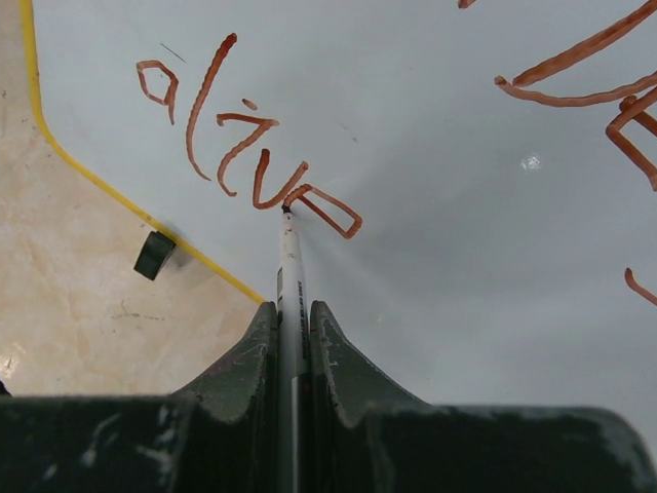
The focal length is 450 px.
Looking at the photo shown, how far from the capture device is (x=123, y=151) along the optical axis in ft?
0.67

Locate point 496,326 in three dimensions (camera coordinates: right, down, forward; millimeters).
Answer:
(68, 32, 182)

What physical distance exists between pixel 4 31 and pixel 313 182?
228mm

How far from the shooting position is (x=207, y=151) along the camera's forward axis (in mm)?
183

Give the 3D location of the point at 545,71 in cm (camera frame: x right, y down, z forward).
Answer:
(5.6, -4.5, 11.5)

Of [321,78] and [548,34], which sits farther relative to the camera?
[321,78]

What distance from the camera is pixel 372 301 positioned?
203 millimetres

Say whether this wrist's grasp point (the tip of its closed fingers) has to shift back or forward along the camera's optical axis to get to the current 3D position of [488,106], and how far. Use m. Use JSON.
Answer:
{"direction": "back", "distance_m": 0.022}

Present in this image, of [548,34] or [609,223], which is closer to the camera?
[548,34]

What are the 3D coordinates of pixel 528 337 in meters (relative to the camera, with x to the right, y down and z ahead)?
(0.079, 0.036, 0.179)

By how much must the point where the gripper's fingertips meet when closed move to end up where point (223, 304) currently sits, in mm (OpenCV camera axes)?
(-55, 14, 122)

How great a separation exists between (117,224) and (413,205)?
7.47 inches

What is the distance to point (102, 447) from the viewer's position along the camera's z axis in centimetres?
3.1

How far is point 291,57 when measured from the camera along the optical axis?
0.14 metres

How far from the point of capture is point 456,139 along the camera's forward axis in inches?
5.38

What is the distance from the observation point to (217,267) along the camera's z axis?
24.3cm

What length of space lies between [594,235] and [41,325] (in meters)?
0.29

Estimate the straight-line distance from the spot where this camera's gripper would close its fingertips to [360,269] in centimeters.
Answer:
5.1

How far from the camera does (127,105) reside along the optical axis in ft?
0.60

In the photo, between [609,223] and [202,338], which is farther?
[202,338]

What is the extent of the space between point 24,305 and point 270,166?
20.1cm

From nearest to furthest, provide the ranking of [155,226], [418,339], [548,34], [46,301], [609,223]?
1. [548,34]
2. [609,223]
3. [418,339]
4. [155,226]
5. [46,301]

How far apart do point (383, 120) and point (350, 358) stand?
81 mm

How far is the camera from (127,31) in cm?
15.7

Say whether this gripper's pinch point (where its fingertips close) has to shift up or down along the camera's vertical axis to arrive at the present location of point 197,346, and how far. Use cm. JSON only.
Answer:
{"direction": "down", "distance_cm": 4.1}

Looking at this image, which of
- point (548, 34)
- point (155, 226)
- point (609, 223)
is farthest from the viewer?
point (155, 226)

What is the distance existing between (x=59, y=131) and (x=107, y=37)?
77mm
